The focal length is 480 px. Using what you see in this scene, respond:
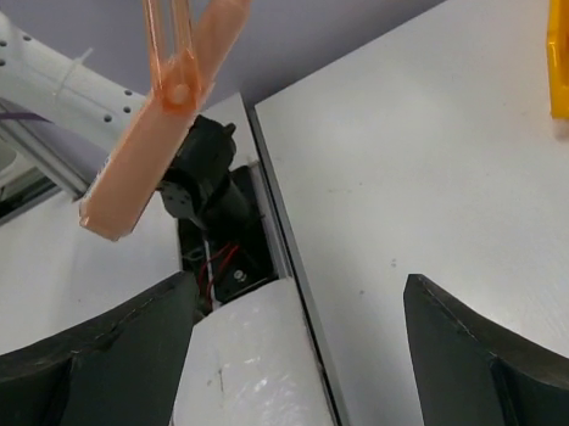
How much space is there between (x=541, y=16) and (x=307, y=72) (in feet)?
1.139

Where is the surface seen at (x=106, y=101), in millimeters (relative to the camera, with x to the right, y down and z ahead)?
(-163, -103, 452)

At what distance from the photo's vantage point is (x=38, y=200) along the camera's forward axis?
872 mm

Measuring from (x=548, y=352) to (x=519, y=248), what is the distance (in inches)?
13.14

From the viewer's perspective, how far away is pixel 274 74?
0.768 meters

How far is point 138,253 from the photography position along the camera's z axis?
62.9 centimetres

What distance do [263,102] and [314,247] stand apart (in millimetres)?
325

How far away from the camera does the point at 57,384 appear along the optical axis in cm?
7.4

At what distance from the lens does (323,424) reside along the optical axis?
366mm

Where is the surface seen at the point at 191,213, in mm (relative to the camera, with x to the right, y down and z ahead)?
(-93, 1, 491)

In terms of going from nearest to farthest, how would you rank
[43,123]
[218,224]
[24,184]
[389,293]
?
[389,293] < [218,224] < [43,123] < [24,184]

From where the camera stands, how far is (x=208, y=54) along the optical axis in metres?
0.126

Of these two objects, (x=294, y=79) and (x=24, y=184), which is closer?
(x=294, y=79)

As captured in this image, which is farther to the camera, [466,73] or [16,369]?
[466,73]

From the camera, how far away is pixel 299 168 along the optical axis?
23.33 inches

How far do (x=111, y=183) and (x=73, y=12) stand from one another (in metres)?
0.637

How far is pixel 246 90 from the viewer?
0.778 meters

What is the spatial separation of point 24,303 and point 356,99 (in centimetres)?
53.0

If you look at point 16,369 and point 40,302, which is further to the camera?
point 40,302

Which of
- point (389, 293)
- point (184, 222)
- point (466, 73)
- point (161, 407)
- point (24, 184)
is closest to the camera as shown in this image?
point (161, 407)

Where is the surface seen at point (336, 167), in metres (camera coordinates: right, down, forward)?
(0.062, -0.054, 0.561)

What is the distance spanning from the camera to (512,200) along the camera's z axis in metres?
0.417

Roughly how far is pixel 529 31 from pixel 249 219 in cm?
40.3
